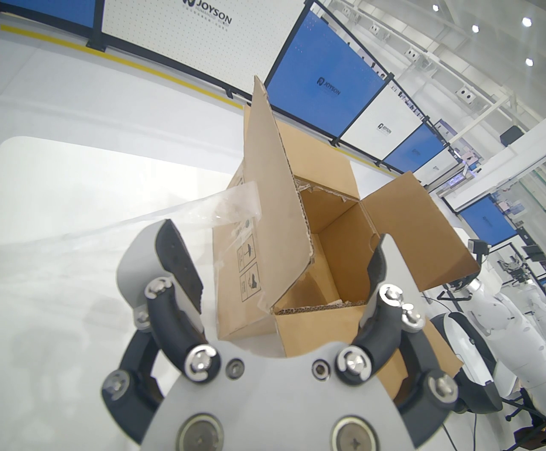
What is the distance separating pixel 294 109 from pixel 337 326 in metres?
2.86

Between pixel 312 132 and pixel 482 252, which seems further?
pixel 312 132

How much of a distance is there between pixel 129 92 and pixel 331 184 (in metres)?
1.77

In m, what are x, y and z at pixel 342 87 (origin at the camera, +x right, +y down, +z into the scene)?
(0.803, -1.744, 2.509)

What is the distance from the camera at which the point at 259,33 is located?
1.81m

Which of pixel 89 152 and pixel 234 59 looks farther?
pixel 234 59

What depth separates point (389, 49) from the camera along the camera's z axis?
4321 mm

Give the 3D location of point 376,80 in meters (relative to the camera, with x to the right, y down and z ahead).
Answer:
(1.251, -1.872, 2.524)

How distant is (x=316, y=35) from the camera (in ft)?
6.43

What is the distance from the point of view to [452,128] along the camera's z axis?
4884mm

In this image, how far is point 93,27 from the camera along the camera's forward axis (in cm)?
139.4

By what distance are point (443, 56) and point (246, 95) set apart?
560.8 cm

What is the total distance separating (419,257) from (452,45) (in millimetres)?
7262

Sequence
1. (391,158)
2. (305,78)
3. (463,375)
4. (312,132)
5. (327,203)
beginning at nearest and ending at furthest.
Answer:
(327,203) → (463,375) → (305,78) → (312,132) → (391,158)

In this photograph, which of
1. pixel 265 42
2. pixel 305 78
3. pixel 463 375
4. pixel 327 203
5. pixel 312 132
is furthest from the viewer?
pixel 312 132

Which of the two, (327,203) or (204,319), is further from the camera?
(327,203)

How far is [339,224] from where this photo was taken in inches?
20.31

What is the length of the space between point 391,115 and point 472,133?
4.04 meters

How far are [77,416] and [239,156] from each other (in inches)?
67.63

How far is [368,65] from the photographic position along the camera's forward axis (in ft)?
7.71

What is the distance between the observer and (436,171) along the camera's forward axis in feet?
15.65

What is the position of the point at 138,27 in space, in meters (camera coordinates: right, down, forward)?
(-1.140, -1.604, 1.507)

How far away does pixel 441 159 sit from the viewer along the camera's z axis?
4.40 m
